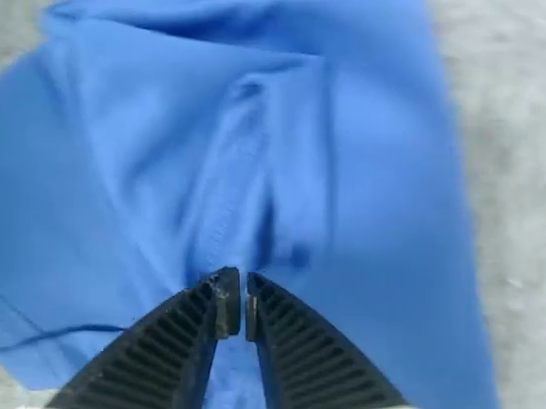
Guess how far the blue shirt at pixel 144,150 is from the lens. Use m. I'd say 0.143 m.
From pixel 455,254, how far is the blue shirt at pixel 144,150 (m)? Approximately 0.116 m.
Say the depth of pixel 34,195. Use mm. Its depth is about 158 mm.
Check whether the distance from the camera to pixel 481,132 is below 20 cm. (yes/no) Yes
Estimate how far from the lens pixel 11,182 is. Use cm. It's 15.7 cm away.
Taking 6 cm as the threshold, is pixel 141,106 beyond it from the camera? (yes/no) Yes
